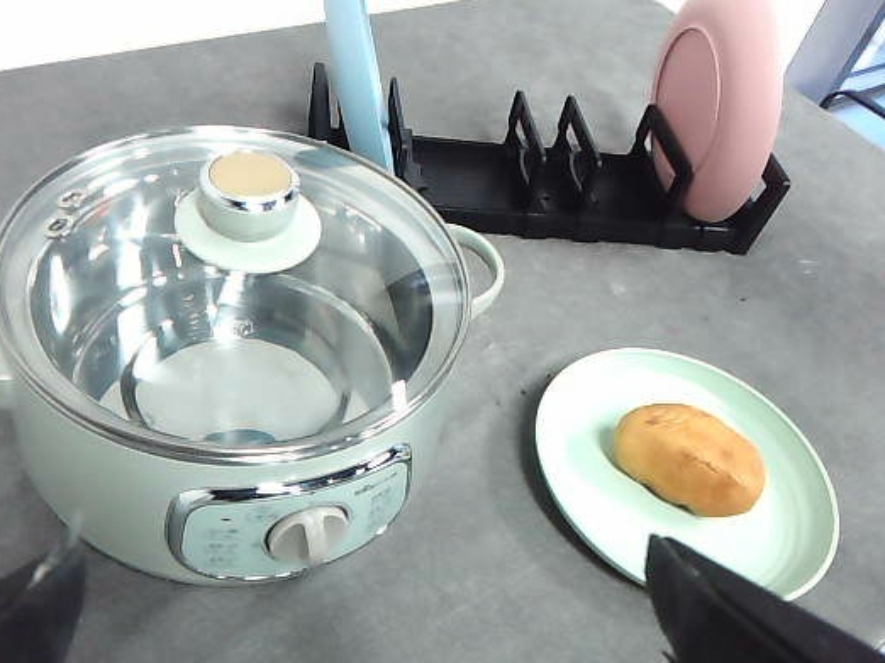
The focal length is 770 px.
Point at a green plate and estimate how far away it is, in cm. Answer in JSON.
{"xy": [780, 546], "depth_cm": 50.0}
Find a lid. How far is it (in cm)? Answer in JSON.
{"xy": [278, 255], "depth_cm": 36.4}
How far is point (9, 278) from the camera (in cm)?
37.8
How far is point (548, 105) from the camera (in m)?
0.845
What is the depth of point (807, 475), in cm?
53.3
